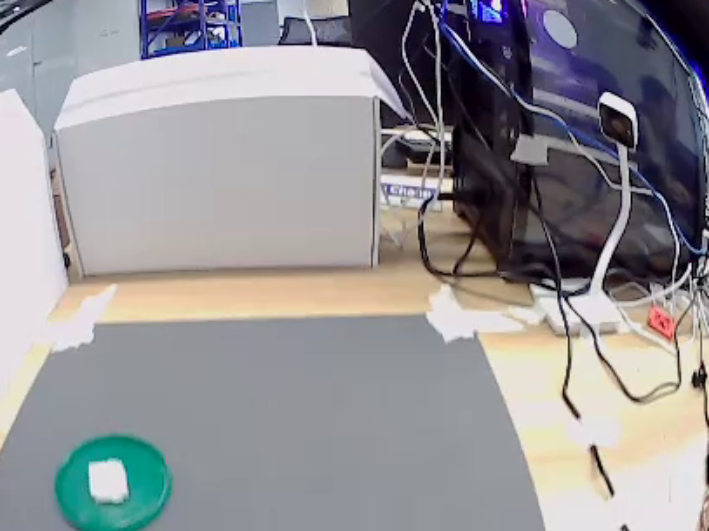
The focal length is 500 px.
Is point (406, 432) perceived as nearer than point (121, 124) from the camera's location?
Yes

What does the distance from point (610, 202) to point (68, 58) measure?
4.27 metres

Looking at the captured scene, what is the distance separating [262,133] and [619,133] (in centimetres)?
36.9

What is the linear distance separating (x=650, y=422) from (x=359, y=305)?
0.32m

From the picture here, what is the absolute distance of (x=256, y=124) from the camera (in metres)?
0.44

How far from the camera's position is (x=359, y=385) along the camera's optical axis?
36.2cm

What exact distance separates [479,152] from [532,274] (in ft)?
0.51

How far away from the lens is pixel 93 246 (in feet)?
1.60

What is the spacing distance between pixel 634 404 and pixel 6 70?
15.739 feet

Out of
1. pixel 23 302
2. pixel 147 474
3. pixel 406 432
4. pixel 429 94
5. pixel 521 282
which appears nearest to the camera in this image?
pixel 147 474

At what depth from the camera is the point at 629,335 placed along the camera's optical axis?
0.42m

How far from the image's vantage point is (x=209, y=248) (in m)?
0.50

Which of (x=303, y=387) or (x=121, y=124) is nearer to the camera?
(x=303, y=387)

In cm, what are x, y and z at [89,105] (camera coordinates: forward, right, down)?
(42.7, -27.0, -18.5)

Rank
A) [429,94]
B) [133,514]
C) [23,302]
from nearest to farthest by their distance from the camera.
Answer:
[133,514]
[23,302]
[429,94]

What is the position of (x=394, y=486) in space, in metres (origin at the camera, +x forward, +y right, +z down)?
(0.277, 0.028, 0.133)

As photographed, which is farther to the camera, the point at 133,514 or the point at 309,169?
the point at 309,169

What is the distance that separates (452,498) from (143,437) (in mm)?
213

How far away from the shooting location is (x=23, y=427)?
293 millimetres

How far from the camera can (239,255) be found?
510 mm

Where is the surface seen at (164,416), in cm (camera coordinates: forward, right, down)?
(32.3, -13.4, 10.7)

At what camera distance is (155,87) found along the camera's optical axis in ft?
1.42

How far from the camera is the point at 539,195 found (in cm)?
46.5
